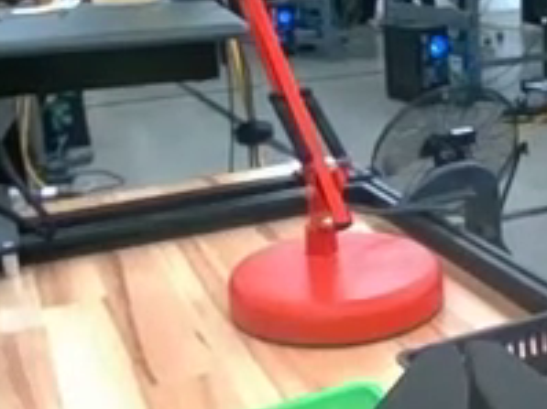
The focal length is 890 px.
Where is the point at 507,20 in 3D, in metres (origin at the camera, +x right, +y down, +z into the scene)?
(1.379, -1.080, 5.145)

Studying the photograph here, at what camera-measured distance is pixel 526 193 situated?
11.125 feet

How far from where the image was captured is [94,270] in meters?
0.74

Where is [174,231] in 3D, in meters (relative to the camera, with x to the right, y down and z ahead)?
(-0.084, 0.025, 0.805)

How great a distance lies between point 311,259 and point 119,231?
0.22 m

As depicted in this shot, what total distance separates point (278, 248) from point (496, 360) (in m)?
0.57

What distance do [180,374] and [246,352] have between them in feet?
0.15

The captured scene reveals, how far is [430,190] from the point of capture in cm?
76.1

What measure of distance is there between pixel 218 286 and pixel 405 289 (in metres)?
0.16

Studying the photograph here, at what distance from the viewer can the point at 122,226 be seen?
80.0 cm

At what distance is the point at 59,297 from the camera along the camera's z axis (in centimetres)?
68.6

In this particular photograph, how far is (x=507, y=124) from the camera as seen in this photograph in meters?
3.42

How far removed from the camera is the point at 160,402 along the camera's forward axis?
0.52 metres

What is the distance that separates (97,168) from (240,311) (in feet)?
11.45

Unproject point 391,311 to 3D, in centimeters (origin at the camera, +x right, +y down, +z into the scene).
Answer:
(7.7, 6.9, 56.8)

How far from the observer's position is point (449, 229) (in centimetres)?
70.2

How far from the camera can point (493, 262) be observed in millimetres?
636
